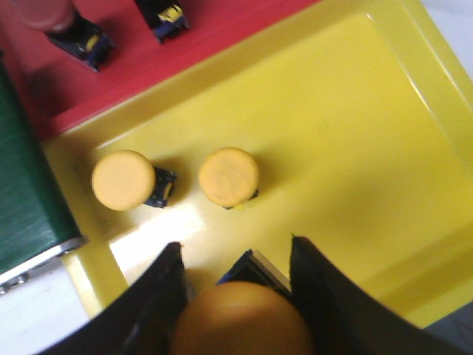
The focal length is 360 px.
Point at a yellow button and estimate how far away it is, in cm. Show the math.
Location: (123, 177)
Edge pixels: (93, 190), (154, 170)
Apparent size = √((154 − 93)² + (190 − 170)²) = 64 px
Actual size ≈ 3.9 cm
Distance = focal length × actual size / apparent size = 360 × 3.9 / 64 = 21.9 cm
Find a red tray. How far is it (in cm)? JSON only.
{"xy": [61, 92], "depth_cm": 30.5}
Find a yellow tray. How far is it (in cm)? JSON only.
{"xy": [347, 99], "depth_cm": 30.4}
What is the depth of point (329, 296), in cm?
7.9
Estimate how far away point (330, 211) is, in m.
0.293
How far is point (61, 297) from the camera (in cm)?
29.6
